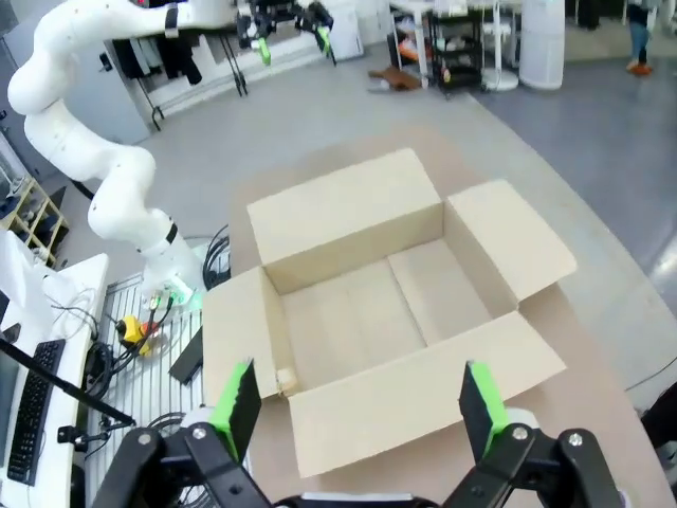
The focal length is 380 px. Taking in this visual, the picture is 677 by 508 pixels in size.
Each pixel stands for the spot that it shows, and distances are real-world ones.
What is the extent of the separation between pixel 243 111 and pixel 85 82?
170.4 centimetres

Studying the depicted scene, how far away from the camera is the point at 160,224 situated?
2.684ft

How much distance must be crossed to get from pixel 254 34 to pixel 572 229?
6.099 ft

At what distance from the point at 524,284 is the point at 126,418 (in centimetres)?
78.4

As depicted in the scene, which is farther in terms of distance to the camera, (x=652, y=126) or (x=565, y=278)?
(x=652, y=126)

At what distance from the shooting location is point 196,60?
3.454 meters

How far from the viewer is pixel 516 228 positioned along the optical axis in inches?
22.52

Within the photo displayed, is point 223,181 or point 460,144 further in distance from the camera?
point 223,181

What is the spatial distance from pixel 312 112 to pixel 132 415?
2.790 metres

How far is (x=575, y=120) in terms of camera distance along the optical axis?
2325mm

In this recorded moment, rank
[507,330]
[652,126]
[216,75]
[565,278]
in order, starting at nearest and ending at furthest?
[507,330] < [565,278] < [652,126] < [216,75]

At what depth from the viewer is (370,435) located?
428 millimetres

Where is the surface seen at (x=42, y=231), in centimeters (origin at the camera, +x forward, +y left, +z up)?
(258.5, 260.8, 27.9)

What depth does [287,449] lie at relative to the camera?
1.750 feet

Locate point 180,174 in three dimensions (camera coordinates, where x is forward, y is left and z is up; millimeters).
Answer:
(2864, 1309, 731)

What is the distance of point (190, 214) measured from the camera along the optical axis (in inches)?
97.41

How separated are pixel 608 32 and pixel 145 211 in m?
5.774

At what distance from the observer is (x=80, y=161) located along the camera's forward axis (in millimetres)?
633

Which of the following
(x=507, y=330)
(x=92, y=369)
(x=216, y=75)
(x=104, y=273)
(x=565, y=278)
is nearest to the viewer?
(x=507, y=330)

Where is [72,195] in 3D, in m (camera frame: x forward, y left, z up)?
(3.272, 2.844, 0.721)

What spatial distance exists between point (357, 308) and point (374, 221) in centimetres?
15.8

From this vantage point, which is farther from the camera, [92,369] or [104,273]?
[104,273]

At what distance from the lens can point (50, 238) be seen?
255.4 cm
